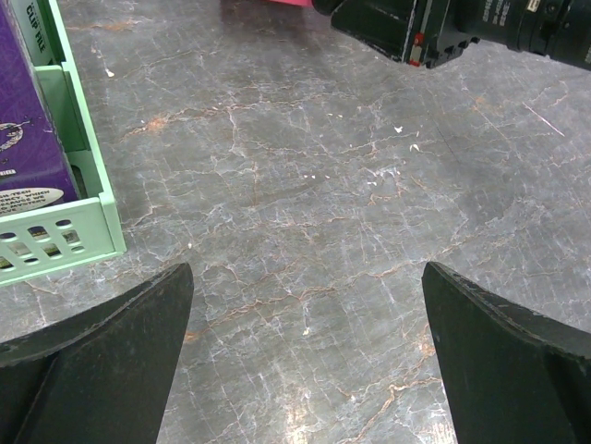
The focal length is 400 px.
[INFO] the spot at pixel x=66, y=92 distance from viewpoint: 23.3 centimetres
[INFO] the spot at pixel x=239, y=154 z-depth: 33.6 centimetres
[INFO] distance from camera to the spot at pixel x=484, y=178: 41.8 centimetres
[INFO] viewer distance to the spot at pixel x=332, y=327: 30.6 centimetres
